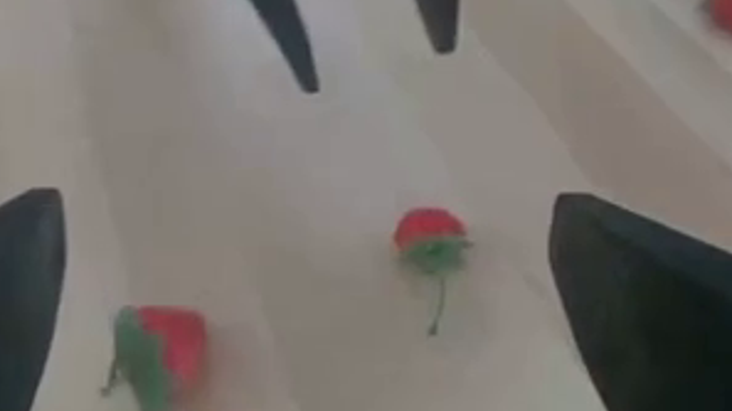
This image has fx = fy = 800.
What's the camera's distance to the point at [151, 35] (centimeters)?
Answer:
41.2 cm from the camera.
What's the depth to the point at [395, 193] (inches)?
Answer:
Around 13.4 in.
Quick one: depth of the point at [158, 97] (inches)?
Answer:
15.1 in or so.
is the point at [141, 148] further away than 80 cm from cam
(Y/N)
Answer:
N
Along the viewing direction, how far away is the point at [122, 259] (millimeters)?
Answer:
That's 328 mm.
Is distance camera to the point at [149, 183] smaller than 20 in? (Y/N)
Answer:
Y
